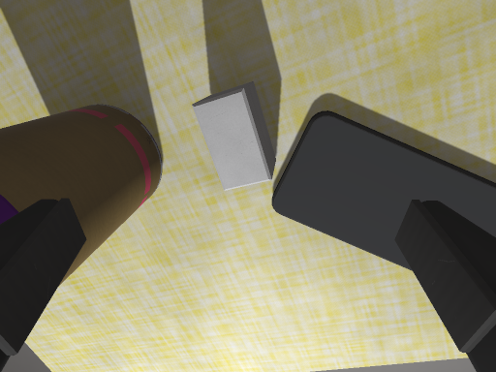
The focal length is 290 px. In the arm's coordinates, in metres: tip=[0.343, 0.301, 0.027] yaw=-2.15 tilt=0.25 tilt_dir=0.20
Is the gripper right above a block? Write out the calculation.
Block: at (236, 136)
Spot straight below the gripper: (273, 127)
Offset right in the image: about -0.016 m
Offset up in the image: about 0.003 m
Image right, in the arm's axes = (cos(yaw), sin(yaw)) = (cos(-2.15), sin(-2.15)) = (-0.547, -0.837)
Image up, in the arm's axes = (-sin(yaw), cos(yaw)) = (0.837, -0.547)
Move = offset right * image right + offset up * image up = -0.016 * (-0.547, -0.837) + 0.003 * (0.837, -0.547) = (0.011, 0.012) m
Target = tip + move = (0.343, 0.301) + (0.011, 0.012) = (0.354, 0.313) m
Length of the move = sqrt(0.011^2 + 0.012^2) = 0.016 m
Lined up (within 0.02 m)? 0.016 < 0.02, so yes
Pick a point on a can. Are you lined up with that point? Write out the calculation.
Can: at (80, 169)
Spot straight below the gripper: (273, 127)
Offset right in the image: about -0.081 m
Offset up in the image: about -0.006 m
Image right, in the arm's axes = (cos(yaw), sin(yaw)) = (cos(-2.15), sin(-2.15)) = (-0.547, -0.837)
Image up, in the arm's axes = (-sin(yaw), cos(yaw)) = (0.837, -0.547)
Move = offset right * image right + offset up * image up = -0.081 * (-0.547, -0.837) + (-0.006) * (0.837, -0.547) = (0.039, 0.071) m
Target = tip + move = (0.343, 0.301) + (0.039, 0.071) = (0.382, 0.372) m
Length of the move = sqrt(0.039^2 + 0.071^2) = 0.081 m
Lined up (within 0.02 m)? 0.081 >= 0.02, so no
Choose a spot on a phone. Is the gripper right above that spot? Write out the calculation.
Phone: at (372, 185)
Spot straight below the gripper: (273, 127)
Offset right in the image: about 0.062 m
Offset up in the image: about -0.031 m
Image right, in the arm's axes = (cos(yaw), sin(yaw)) = (cos(-2.15), sin(-2.15)) = (-0.547, -0.837)
Image up, in the arm's axes = (-sin(yaw), cos(yaw)) = (0.837, -0.547)
Move = offset right * image right + offset up * image up = 0.062 * (-0.547, -0.837) + (-0.031) * (0.837, -0.547) = (-0.060, -0.035) m
Target = tip + move = (0.343, 0.301) + (-0.060, -0.035) = (0.283, 0.266) m
Length of the move = sqrt((-0.060)^2 + (-0.035)^2) = 0.069 m
Lined up (within 0.02 m)? 0.069 >= 0.02, so no
